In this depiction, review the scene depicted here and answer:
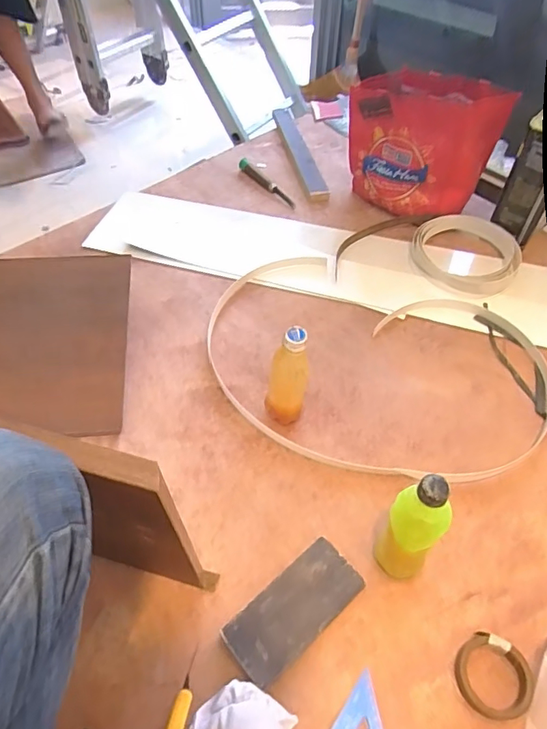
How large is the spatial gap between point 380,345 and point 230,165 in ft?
1.98

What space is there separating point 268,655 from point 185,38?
1519 millimetres

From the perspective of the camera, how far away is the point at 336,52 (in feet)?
6.72

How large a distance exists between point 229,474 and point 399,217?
665mm

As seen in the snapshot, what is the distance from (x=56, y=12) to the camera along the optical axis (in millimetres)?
2068

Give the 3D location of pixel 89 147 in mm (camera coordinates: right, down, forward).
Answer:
(-671, -792, 1796)

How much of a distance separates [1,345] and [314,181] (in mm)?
739

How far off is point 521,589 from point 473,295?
1.681ft

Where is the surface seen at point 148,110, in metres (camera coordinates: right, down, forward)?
(-0.518, -1.054, 2.048)

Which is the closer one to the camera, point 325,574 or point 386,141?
point 325,574

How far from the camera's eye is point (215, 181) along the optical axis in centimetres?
114.5

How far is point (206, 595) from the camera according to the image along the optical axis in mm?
621

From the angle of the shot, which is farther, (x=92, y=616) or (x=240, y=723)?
(x=92, y=616)

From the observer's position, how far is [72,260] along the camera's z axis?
837mm

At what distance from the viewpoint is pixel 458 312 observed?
90.1cm

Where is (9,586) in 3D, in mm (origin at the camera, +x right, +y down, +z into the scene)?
(-150, 126, 280)

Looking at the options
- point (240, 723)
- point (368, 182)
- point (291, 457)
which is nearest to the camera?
point (240, 723)

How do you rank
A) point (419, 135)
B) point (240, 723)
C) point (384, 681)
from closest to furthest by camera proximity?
point (240, 723) < point (384, 681) < point (419, 135)

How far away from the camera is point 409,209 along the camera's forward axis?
3.438 feet

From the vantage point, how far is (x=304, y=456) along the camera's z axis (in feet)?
2.43

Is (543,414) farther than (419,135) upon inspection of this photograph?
No

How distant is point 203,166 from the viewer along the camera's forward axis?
3.887ft

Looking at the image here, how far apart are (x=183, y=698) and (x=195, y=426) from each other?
0.36 meters
